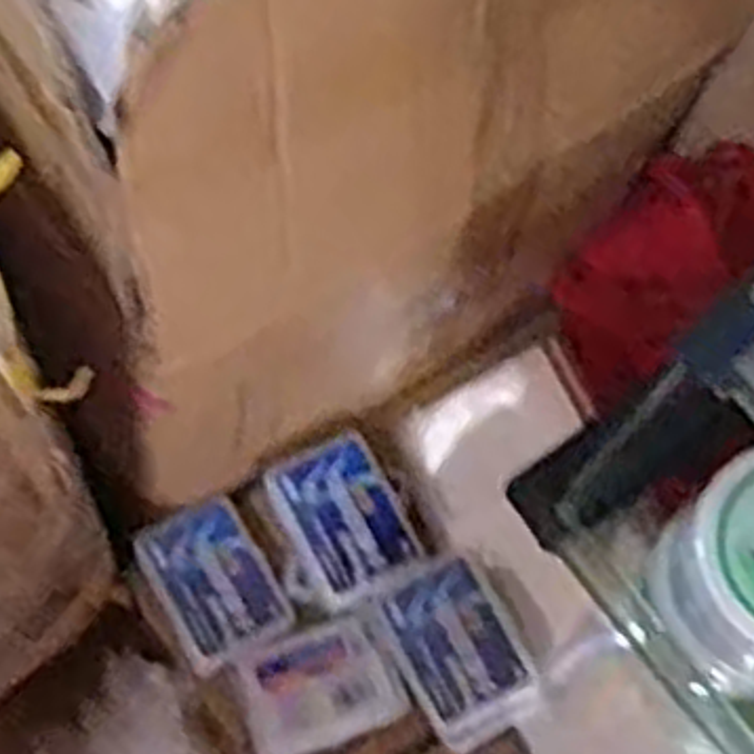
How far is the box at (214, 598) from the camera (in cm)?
75.5
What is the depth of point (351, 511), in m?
0.73
